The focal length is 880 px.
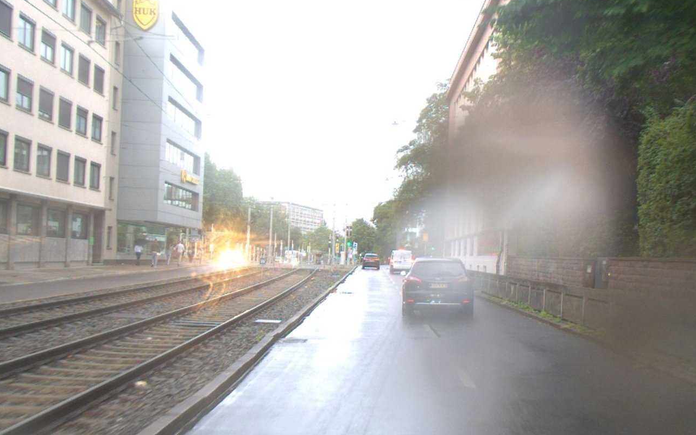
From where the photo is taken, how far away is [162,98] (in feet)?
212

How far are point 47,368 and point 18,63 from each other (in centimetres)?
3867

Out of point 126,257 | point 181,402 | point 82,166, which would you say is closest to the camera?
point 181,402

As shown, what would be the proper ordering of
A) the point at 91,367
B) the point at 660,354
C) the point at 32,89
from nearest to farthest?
the point at 91,367 < the point at 660,354 < the point at 32,89

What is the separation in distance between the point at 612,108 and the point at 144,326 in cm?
1675

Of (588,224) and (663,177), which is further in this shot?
(588,224)

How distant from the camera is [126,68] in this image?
6461cm

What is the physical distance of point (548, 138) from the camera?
29.1 metres

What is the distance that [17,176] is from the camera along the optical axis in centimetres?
4628

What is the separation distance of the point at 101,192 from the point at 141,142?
5.70 m

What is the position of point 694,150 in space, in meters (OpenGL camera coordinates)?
(7.58, 1.40, -18.79)

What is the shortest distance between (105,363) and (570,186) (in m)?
22.1

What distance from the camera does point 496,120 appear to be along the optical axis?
37.7 m

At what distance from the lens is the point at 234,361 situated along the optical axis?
11361 mm

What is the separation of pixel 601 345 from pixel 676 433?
758 cm

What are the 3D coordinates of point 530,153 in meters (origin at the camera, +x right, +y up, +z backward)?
(6.96, 2.31, -33.15)

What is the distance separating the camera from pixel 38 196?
48.9 metres

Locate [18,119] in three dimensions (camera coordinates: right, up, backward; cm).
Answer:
(-1679, 476, -4626)

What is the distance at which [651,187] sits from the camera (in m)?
21.3

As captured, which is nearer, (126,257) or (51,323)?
(51,323)

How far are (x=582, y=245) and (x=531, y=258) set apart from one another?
704cm

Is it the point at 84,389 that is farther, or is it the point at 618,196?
the point at 618,196

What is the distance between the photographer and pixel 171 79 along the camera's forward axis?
67.2 metres
